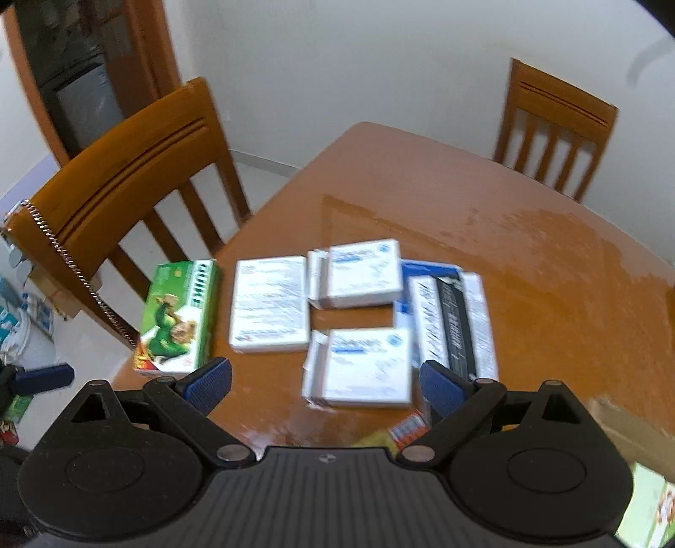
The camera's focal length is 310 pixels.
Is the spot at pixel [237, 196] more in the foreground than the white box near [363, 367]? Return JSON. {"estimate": false}
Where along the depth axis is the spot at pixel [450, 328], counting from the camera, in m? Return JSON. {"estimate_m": 0.240}
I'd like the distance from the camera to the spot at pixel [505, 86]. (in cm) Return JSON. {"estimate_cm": 73.2}
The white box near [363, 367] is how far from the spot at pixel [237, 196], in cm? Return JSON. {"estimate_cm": 45.9}
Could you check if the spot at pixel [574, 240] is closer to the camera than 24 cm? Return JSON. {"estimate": false}
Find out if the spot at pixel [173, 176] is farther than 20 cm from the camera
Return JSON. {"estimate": true}
